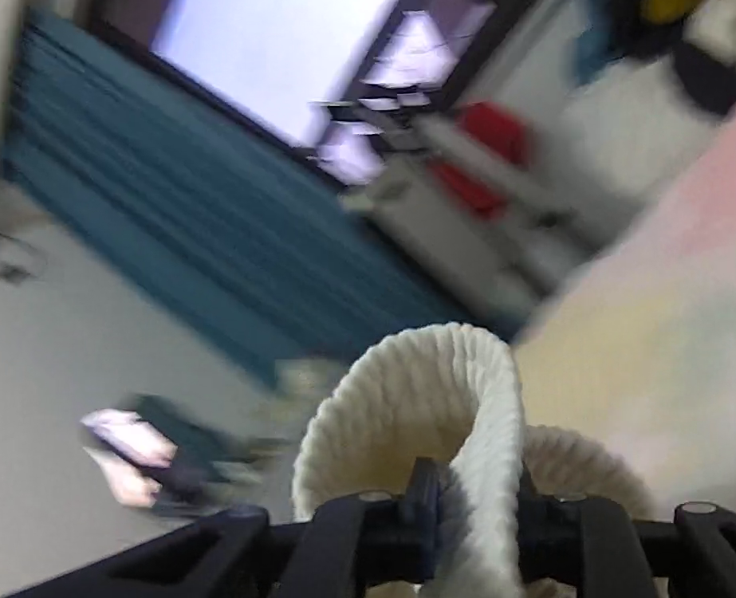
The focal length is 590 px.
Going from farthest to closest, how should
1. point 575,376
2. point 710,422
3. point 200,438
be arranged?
1. point 200,438
2. point 575,376
3. point 710,422

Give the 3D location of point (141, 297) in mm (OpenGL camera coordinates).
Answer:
(-1009, 17, -2507)

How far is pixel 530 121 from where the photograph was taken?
64.70 inches

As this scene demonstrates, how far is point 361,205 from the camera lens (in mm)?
1108

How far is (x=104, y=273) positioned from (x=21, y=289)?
0.401 metres

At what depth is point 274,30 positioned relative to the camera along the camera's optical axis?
1.959 metres

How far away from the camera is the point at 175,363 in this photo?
238.5cm

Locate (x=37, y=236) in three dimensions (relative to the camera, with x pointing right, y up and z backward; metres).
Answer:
(-1.523, 0.302, -2.413)

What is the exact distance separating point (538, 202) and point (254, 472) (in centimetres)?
132.8

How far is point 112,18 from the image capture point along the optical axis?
6.937ft

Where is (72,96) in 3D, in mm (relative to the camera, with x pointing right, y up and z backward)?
(-1223, 820, -2101)

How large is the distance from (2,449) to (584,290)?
2022 mm

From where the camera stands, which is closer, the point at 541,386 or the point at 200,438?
the point at 541,386

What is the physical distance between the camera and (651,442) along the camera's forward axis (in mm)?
382

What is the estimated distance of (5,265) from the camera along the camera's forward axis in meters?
2.237

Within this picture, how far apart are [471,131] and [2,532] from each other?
1961 mm

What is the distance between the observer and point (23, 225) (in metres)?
2.406

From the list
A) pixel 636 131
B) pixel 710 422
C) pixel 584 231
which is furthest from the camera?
pixel 584 231

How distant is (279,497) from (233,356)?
938mm

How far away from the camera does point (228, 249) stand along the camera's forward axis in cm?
224.0

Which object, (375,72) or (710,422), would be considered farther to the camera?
(375,72)

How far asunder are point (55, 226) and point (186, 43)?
1057mm

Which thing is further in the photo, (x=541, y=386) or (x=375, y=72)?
(x=375, y=72)
